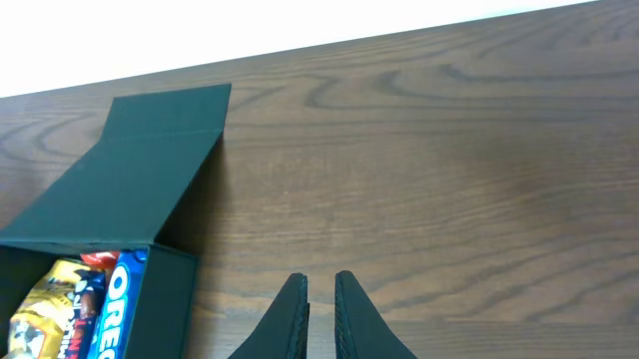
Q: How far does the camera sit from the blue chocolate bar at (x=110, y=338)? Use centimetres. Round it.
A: 28
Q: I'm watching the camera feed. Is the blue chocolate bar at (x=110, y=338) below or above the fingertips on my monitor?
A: below
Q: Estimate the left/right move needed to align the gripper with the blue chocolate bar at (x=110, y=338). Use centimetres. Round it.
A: 18 to the left
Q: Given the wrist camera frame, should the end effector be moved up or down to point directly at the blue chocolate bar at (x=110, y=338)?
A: down
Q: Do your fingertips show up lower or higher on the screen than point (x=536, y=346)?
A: higher
